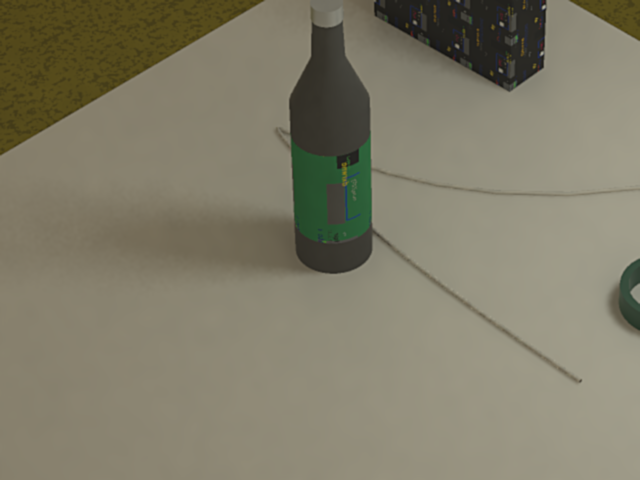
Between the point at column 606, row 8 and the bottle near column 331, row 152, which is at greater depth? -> The point at column 606, row 8.
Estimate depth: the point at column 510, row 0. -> 2.63 m.
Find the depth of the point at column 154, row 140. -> 2.67 m.
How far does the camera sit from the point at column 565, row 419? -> 2.36 m.
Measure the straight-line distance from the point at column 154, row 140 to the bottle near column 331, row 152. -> 0.32 m.
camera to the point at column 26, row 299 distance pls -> 2.50 m.
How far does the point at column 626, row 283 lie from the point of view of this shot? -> 2.46 m.
